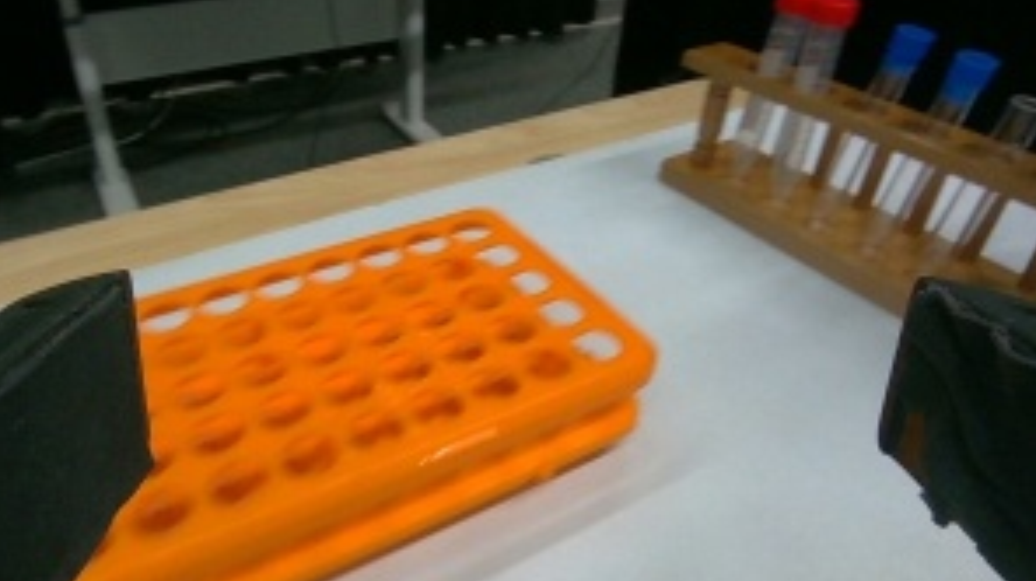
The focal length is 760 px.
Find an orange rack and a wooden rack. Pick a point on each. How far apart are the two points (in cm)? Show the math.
Orange rack: at (393, 372), depth ≈ 27.4 cm
Wooden rack: at (813, 218), depth ≈ 41.9 cm
Gap across the image ≈ 23.3 cm
Depth gap = 41.9 - 27.4 = 14.5 cm
Total distance = √(gap across the image² + depth gap²) = √(23.3² + 14.5²) = 27.4 cm
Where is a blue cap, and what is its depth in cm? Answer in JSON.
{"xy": [974, 64], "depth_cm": 33.0}
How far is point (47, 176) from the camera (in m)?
1.77
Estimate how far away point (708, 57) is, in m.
0.43
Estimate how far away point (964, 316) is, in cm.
7.7
